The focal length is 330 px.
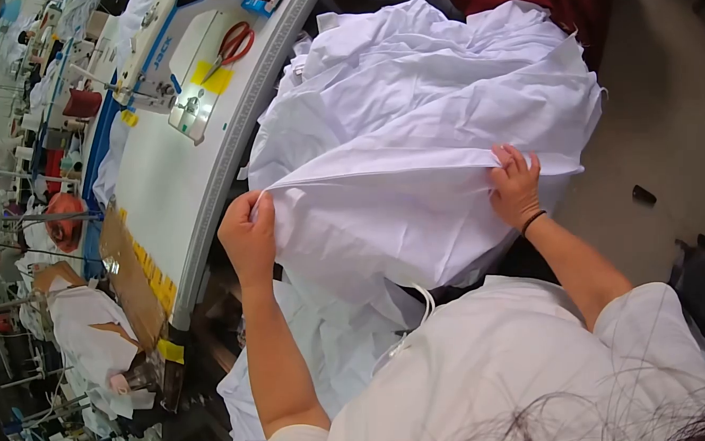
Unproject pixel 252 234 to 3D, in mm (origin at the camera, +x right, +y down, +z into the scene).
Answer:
(-110, 16, 349)

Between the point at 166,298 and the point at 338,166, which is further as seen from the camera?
the point at 166,298

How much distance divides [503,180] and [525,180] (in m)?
0.038

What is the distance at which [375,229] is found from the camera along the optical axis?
0.436 metres

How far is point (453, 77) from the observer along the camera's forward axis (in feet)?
1.815

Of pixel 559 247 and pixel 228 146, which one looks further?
pixel 228 146

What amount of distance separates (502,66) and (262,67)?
1.638 feet

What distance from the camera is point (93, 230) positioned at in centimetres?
115.9

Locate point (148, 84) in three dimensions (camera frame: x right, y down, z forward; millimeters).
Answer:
(-442, -285, 557)

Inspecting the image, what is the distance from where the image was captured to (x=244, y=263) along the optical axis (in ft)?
1.159

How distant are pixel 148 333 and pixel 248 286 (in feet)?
2.753

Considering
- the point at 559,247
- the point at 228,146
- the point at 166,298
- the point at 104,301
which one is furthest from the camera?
the point at 104,301

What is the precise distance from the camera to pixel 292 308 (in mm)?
831

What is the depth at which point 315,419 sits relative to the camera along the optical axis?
370 millimetres

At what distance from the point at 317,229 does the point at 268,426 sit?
0.269 m

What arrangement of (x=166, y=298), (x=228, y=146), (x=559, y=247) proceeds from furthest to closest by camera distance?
(x=166, y=298), (x=228, y=146), (x=559, y=247)

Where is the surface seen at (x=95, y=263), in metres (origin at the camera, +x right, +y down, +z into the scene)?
(-1.253, 0.217, 1.213)

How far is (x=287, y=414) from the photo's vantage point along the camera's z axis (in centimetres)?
35.1

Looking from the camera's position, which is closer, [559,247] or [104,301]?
[559,247]

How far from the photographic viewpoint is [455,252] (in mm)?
527

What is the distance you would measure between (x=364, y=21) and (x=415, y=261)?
482 millimetres

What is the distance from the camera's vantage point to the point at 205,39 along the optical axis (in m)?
0.723

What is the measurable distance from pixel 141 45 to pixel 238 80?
0.823 feet
